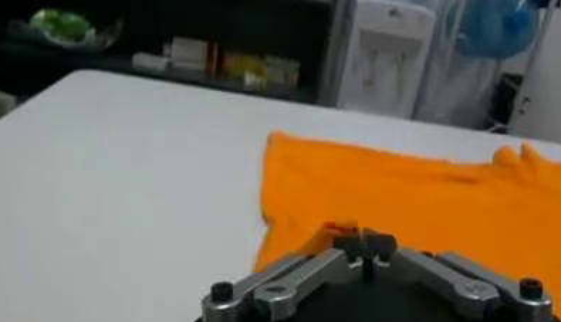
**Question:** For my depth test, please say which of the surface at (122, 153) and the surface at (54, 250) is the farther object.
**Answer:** The surface at (122, 153).

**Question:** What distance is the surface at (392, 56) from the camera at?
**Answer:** 166.3 centimetres.

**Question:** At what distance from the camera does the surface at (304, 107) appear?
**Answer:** 72.6 centimetres.

